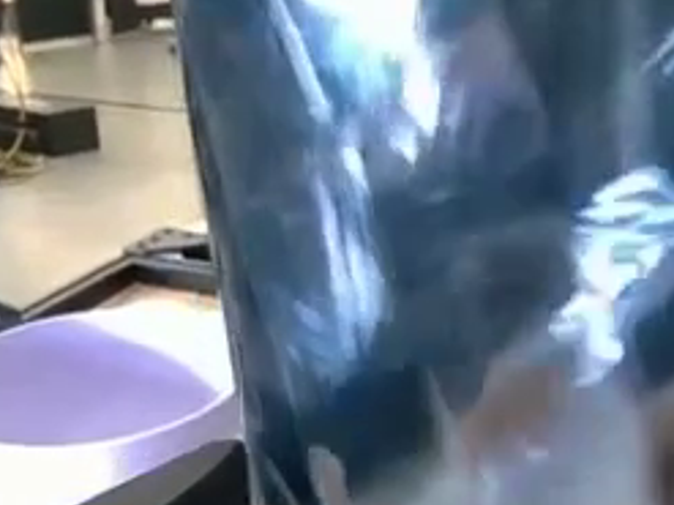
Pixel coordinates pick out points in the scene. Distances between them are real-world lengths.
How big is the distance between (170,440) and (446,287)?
0.352 metres

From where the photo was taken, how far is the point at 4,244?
3481 millimetres

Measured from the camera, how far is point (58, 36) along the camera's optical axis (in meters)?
5.223

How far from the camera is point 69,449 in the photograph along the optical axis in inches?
15.54

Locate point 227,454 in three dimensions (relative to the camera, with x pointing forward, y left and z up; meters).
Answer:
(0.104, 0.012, -0.023)

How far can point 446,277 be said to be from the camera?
0.256ft

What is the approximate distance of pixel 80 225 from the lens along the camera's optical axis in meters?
3.681

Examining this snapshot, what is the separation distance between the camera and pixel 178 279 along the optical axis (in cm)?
76.5

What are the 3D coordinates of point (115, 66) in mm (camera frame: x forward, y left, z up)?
(5495, 1214, 1038)

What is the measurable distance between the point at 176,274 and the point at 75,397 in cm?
25.6

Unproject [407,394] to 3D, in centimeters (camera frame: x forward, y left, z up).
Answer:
(8.0, -0.7, -1.3)

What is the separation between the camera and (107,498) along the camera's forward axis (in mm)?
92

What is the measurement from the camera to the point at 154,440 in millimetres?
407

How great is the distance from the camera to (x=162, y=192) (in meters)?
4.132
